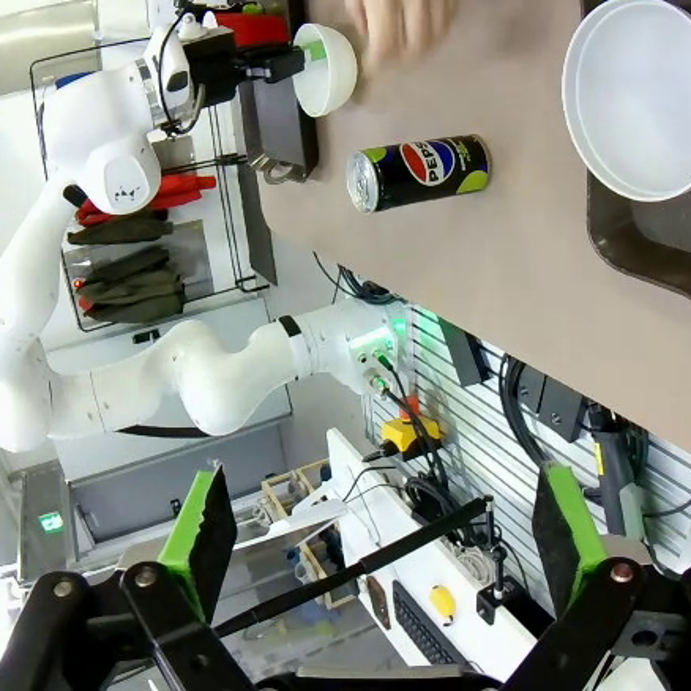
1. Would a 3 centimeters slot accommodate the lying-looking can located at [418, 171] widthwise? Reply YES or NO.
NO.
